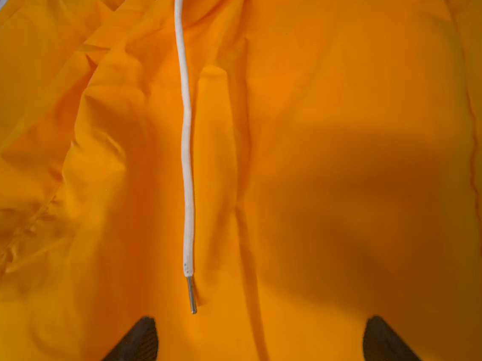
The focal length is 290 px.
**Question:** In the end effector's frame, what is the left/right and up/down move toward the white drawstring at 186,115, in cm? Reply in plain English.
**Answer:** To center the white drawstring at 186,115 on the tool axis, the gripper moves 4.3 centimeters to the left and 3.5 centimeters up.

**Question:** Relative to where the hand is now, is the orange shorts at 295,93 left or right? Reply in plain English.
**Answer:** In this image, the orange shorts at 295,93 sits on the gripper's right.

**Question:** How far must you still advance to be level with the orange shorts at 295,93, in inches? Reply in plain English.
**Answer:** Moving straight along its axis, the tool tip reaches the level of the orange shorts at 295,93 after 4.4 inches.

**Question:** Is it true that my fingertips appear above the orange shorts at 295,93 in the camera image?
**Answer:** No.

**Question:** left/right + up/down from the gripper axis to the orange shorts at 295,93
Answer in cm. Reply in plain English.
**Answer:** In the gripper's frame, pointing the fingers straight at the orange shorts at 295,93 calls for a shift of 2.3 centimeters to the right and 4.6 centimeters up.

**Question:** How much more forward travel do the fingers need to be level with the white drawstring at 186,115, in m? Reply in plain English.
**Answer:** The fingertips would draw level with the white drawstring at 186,115 after a forward move of 0.109 meters.

